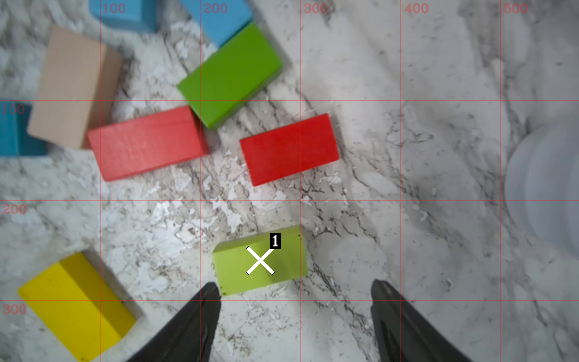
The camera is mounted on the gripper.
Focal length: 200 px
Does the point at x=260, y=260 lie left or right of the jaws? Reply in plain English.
The lateral correction needed for the point at x=260, y=260 is to the left.
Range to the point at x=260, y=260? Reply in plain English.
The distance between the lens and the point at x=260, y=260 is 13.5 centimeters.
